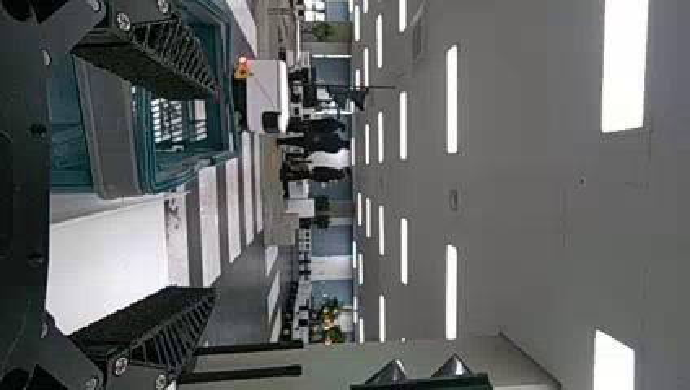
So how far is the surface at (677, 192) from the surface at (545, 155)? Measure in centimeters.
100.5 cm.

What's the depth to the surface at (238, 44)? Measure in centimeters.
467.2 cm.

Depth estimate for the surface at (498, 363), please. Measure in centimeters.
273.4 cm.

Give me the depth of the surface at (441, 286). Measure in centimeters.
475.8 cm.

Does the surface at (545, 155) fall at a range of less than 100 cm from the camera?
No.

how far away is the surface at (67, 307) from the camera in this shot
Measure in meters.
0.397 m.

